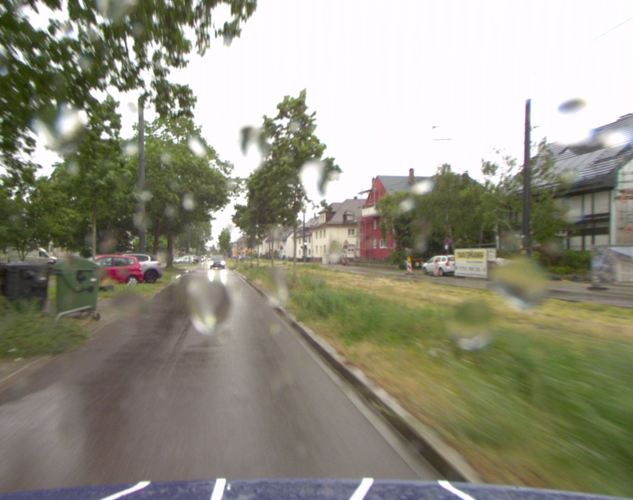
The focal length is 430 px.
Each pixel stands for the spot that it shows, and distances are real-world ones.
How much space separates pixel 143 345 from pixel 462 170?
3367 cm

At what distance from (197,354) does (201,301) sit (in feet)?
25.6

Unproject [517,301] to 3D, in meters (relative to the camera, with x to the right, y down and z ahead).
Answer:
(6.20, 1.70, 15.85)

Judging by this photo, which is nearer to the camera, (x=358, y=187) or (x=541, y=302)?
(x=541, y=302)

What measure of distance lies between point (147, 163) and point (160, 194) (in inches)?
188

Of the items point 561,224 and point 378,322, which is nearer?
point 378,322

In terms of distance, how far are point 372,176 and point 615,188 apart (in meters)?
35.7

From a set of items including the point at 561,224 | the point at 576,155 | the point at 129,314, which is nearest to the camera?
the point at 129,314

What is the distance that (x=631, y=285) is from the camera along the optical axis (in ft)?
66.6

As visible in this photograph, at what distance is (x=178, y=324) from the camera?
9724 millimetres

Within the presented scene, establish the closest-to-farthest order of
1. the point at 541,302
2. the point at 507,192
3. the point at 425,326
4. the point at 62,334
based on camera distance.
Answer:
the point at 62,334 → the point at 425,326 → the point at 541,302 → the point at 507,192

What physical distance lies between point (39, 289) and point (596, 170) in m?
34.7

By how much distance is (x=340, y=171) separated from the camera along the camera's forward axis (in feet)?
52.8

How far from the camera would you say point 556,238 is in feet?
114

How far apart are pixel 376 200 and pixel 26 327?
195 feet

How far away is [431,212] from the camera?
126 feet

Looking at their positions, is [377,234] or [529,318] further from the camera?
[377,234]

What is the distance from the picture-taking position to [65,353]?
6225 mm

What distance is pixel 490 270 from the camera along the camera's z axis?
3060cm

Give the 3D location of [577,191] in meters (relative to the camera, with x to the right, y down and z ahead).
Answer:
(17.13, -3.92, 34.71)

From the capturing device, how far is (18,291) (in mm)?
7984

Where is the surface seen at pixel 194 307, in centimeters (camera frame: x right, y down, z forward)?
(-385, 179, 1288)

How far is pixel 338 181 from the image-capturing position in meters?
16.2
